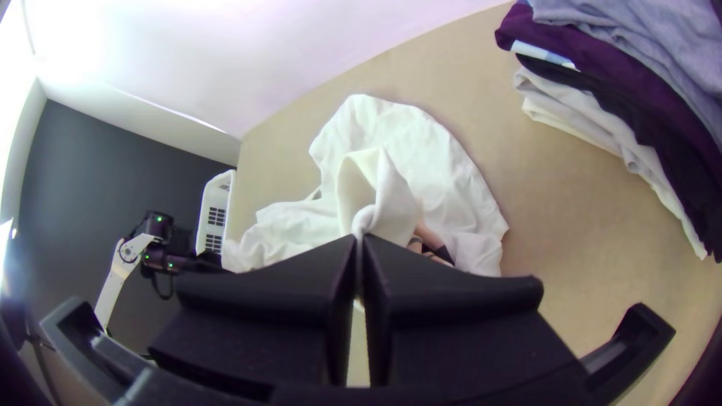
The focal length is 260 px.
I'd like the distance from the camera to pixel (216,289).
0.036 m.
How much distance separates the camera from pixel (377,87)?
0.445 m.
More than 0.9 m between the camera and pixel (320,67)?
No.
need distance pixel (320,67) to pixel (377,87)
0.318 m.
What depth does the camera see pixel (488,28) at?
0.320 m.
From the camera, how far is pixel (394,210)?
0.123 m.
Which has the lower depth value, pixel (568,53) or pixel (329,178)?
Pixel (568,53).
